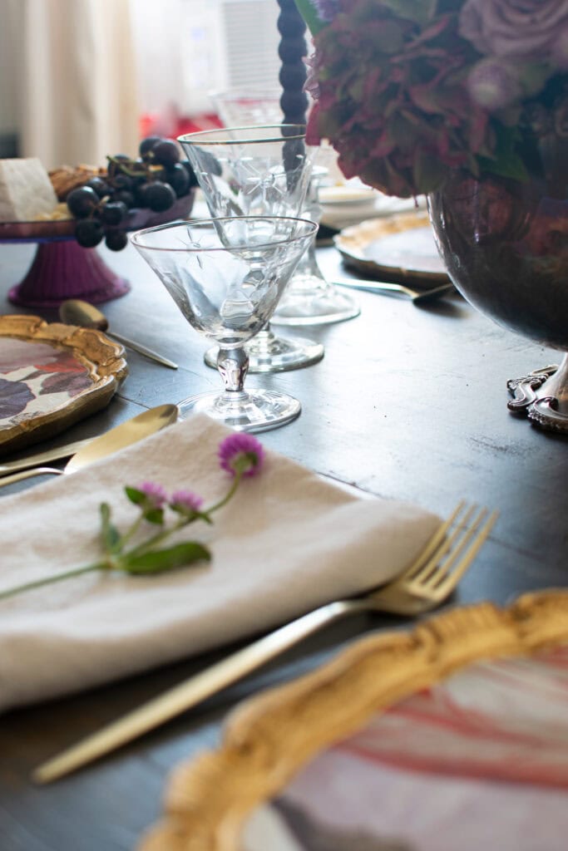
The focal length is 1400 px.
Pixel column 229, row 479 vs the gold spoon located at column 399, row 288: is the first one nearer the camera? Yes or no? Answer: Yes
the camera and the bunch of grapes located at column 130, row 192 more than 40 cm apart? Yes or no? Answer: Yes
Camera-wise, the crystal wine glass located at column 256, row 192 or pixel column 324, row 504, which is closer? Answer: Pixel column 324, row 504
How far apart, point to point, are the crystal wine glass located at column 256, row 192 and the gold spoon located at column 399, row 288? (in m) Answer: About 0.151 m
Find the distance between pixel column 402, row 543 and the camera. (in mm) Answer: About 659 mm
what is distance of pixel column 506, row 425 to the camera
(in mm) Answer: About 802 mm
